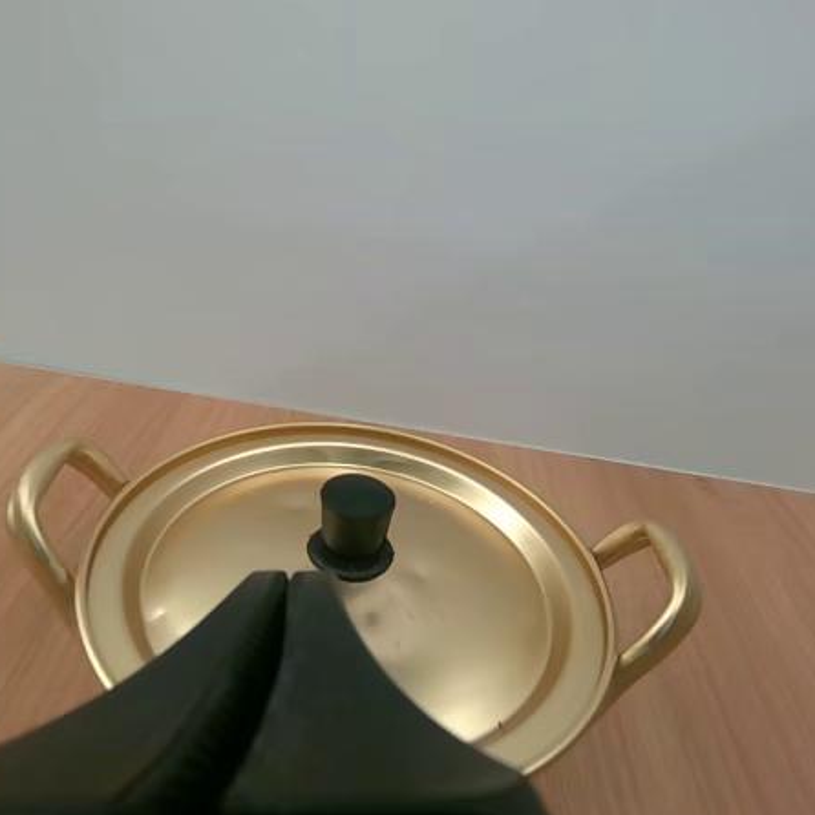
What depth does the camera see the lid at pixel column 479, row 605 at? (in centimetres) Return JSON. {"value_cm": 22.0}
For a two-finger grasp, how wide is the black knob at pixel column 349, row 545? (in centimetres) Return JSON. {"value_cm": 2.1}
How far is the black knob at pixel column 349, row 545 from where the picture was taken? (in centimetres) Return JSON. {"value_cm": 21.9}
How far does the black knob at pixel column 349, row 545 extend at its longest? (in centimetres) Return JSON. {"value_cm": 3.3}
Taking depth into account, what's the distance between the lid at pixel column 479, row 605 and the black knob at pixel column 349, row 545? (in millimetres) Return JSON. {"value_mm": 44}
